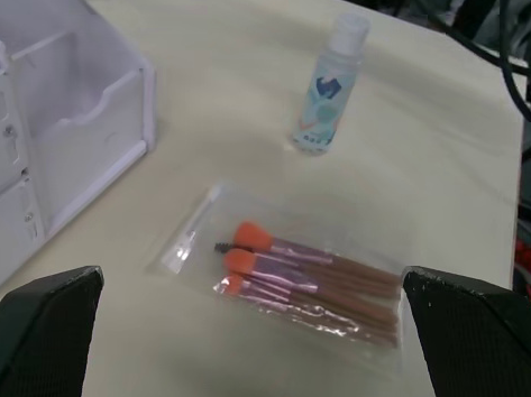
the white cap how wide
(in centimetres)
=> I'd estimate 2.4 centimetres.
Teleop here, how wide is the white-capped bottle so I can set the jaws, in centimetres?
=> The white-capped bottle: about 2.9 centimetres.
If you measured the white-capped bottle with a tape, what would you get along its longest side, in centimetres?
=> It comes to about 10.2 centimetres.
